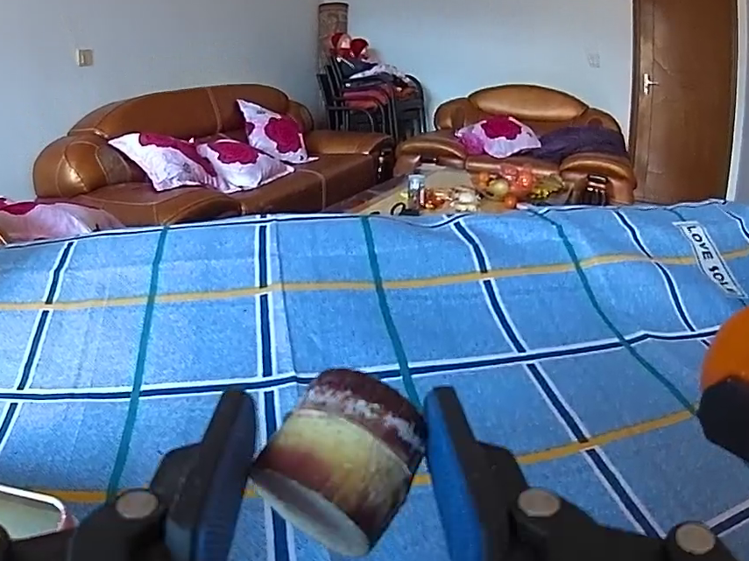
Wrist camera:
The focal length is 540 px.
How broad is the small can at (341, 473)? 3.1 cm
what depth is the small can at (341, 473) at 9.9 cm
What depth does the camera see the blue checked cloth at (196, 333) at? 32.5 cm
